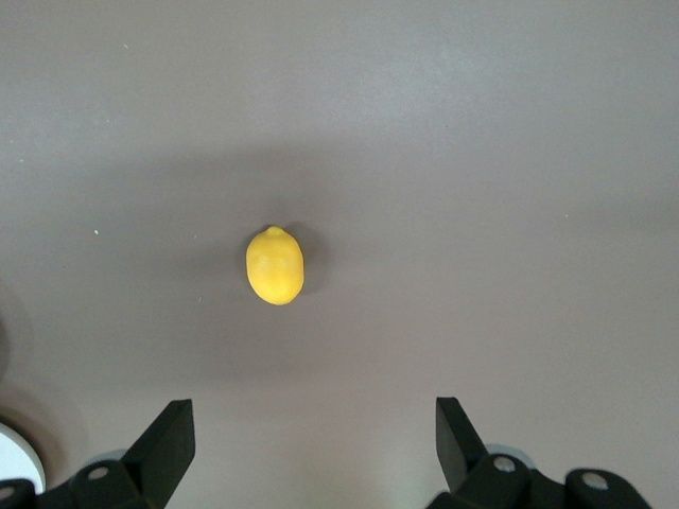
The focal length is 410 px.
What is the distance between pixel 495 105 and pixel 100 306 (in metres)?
0.539

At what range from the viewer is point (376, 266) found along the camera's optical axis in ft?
1.671

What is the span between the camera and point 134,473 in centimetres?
11.2

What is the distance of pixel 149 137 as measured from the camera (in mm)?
458

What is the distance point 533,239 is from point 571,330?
0.144m

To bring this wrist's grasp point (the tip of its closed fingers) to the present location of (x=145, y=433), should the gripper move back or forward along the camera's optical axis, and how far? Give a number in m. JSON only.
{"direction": "back", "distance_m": 0.040}

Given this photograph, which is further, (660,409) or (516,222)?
(660,409)

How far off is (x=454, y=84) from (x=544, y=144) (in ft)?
0.411

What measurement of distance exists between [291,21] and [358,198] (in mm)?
199

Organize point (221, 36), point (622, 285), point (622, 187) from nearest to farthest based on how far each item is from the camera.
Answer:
point (221, 36)
point (622, 187)
point (622, 285)

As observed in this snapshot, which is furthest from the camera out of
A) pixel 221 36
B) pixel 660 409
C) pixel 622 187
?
pixel 660 409

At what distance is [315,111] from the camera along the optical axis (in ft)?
1.480

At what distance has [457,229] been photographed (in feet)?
1.623

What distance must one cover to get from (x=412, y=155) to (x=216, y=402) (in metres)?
0.422

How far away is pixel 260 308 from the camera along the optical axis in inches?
20.75

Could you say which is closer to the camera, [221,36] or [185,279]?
[221,36]

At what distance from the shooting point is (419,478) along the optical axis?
0.620 metres

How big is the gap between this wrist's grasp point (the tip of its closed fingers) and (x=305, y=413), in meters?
0.448

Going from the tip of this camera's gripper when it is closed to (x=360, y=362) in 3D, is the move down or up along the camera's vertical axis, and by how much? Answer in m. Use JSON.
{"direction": "down", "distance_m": 0.083}

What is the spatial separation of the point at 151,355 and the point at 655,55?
695mm

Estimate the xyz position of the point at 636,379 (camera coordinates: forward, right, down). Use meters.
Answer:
(0.564, 0.407, 0.171)

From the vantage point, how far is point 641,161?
1.542ft

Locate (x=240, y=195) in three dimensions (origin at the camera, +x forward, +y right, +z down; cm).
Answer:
(48.0, -11.9, -7.1)

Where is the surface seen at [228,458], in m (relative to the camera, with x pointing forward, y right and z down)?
(0.605, -0.168, 0.301)

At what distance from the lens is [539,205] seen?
0.486m

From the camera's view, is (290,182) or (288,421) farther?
(288,421)

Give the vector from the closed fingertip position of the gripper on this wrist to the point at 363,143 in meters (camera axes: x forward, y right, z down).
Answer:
(0.298, 0.035, -0.186)
